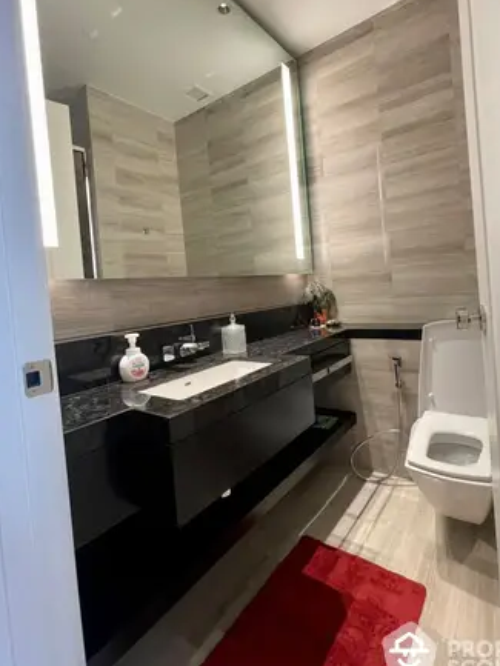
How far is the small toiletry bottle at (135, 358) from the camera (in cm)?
140.3
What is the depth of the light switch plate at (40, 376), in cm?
63.4
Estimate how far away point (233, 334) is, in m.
1.839
